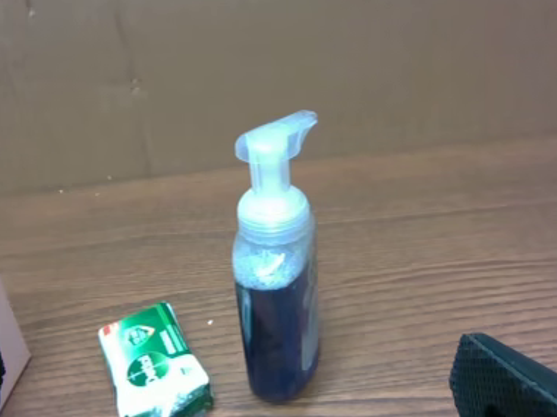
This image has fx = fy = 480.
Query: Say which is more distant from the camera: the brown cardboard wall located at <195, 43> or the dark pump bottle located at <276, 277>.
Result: Of the pair the brown cardboard wall located at <195, 43> and the dark pump bottle located at <276, 277>, the one farther out is the brown cardboard wall.
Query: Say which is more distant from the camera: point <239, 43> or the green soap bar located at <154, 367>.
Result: Of the pair point <239, 43> and the green soap bar located at <154, 367>, the one farther out is point <239, 43>.
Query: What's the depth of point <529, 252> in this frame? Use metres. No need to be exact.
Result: The distance from the camera to point <529, 252> is 0.44 metres.
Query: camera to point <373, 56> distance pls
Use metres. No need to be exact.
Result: Seen from the camera, point <373, 56> lies at a depth of 0.58 metres.
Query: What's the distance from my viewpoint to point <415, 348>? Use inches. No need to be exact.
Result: The z-distance from the camera to point <415, 348> is 14 inches.
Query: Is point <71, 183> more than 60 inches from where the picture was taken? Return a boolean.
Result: False
